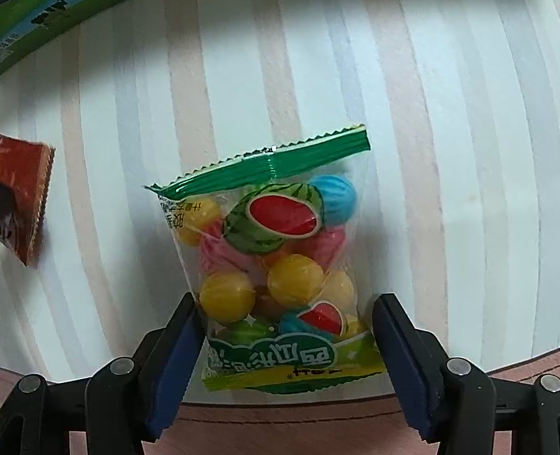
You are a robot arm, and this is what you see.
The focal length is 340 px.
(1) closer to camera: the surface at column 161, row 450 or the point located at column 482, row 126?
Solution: The point located at column 482, row 126.
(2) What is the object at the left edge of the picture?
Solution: It is a shiny dark red or brown packet, only partly in view.
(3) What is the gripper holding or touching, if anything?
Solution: Its fingertips are at the sides of the lower part of a clear packet of colorful balls, and they look to be touching it.
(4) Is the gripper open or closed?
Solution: The gripper is open, with its two fingers spread apart.
